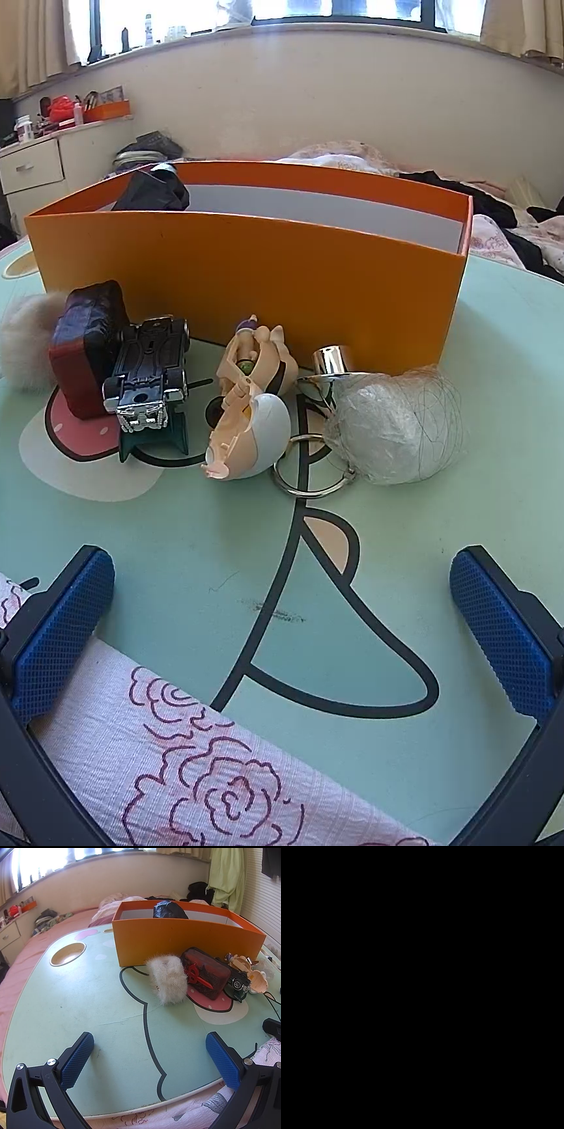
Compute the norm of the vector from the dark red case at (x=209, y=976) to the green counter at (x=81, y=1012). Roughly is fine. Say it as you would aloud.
fifteen centimetres

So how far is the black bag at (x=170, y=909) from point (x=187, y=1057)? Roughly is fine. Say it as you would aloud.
eighteen centimetres

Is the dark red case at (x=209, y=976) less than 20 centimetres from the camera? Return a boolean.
true

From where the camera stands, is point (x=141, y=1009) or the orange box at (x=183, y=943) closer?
point (x=141, y=1009)

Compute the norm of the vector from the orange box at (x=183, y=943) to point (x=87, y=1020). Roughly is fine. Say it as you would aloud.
fifteen centimetres

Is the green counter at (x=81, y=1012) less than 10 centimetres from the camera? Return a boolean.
false

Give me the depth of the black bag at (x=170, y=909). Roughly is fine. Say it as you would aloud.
sixteen centimetres

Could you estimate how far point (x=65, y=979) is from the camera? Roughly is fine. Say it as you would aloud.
nineteen centimetres

